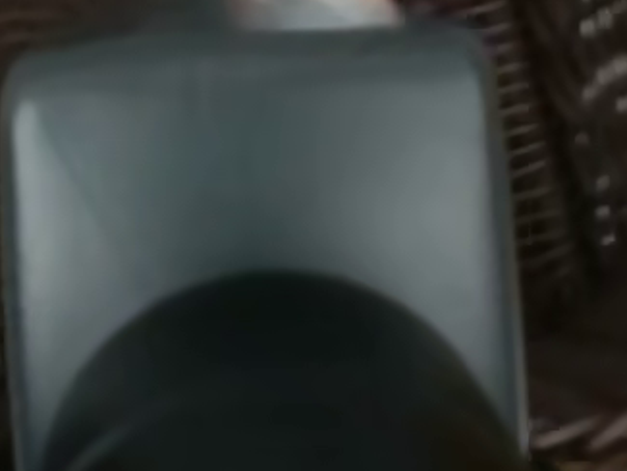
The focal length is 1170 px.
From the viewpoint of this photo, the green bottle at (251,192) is 0.090m away.
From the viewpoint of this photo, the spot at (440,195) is 0.091m away.
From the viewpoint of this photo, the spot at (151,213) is 0.089m away.
